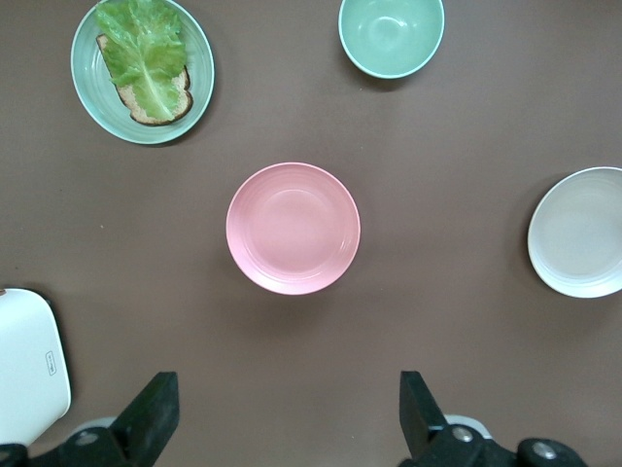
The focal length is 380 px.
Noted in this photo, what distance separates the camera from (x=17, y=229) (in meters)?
0.589

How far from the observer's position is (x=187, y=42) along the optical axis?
0.529 m

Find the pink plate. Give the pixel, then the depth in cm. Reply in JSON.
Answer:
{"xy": [292, 229], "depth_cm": 57.8}

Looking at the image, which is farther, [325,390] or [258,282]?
[325,390]

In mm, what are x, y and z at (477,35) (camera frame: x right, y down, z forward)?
(229, -283, 523)

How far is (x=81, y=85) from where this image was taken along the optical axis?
0.529 metres

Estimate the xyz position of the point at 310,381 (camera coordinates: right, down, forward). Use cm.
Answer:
(-0.6, 24.0, 62.6)

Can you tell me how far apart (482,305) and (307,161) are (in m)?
0.356

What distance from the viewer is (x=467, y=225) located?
57.2 centimetres

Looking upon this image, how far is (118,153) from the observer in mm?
565

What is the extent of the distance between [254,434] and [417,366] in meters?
0.304

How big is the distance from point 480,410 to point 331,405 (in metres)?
0.250

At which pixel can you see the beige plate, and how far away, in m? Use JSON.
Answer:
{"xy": [579, 231], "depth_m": 0.563}

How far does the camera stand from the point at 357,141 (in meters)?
0.555

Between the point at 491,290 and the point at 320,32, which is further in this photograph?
the point at 491,290

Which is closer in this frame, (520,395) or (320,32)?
(320,32)

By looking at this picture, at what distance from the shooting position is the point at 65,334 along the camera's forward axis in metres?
0.621

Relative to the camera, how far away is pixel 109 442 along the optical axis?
0.102m

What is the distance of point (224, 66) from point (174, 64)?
0.222ft
